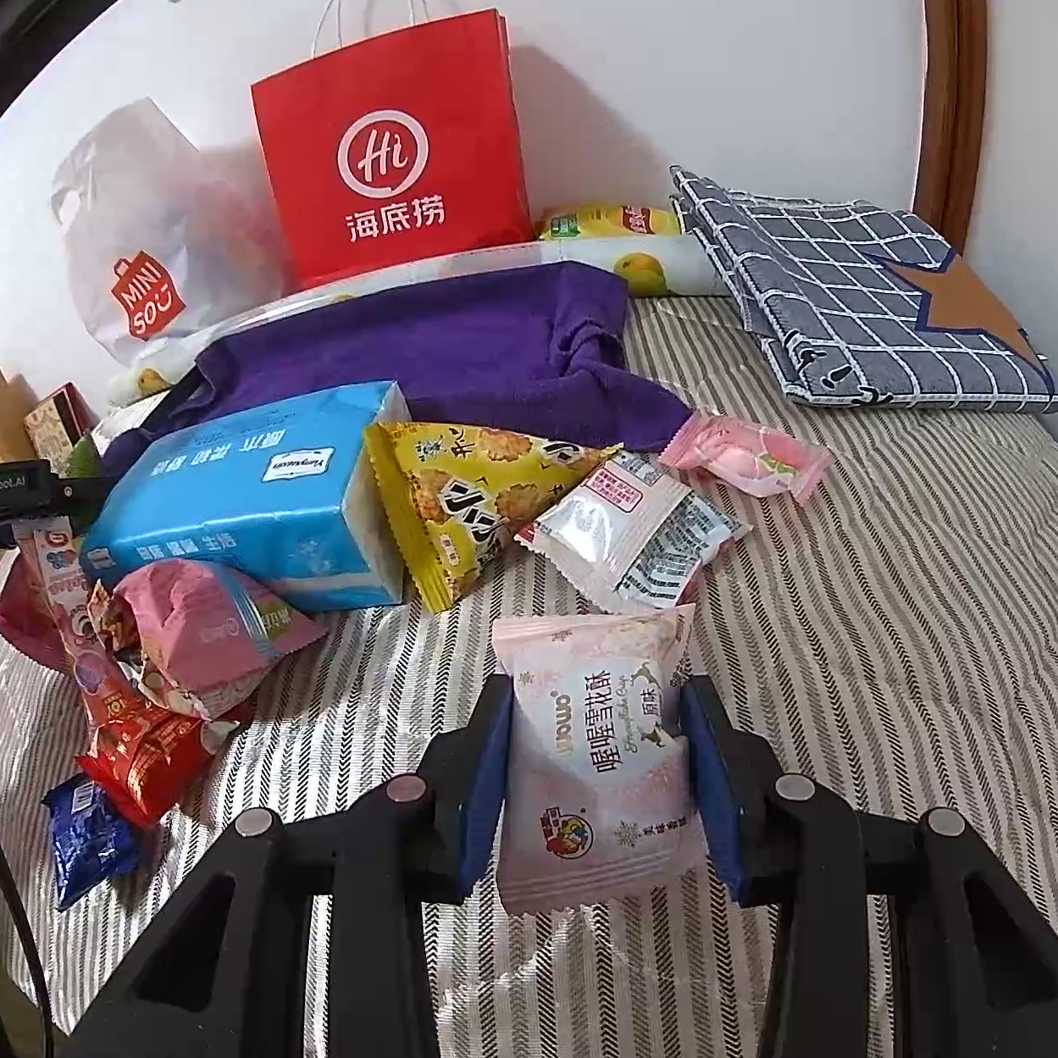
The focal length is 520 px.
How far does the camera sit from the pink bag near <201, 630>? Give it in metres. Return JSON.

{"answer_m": 0.124}

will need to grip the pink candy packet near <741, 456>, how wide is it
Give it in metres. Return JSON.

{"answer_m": 0.029}

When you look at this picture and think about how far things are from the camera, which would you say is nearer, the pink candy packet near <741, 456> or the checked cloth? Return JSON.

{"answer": "pink candy packet"}

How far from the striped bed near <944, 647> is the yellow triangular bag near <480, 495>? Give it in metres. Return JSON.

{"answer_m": 0.181}

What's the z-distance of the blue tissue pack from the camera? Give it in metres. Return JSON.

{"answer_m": 0.153}

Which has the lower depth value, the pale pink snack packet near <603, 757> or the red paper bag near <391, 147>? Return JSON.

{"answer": "pale pink snack packet"}

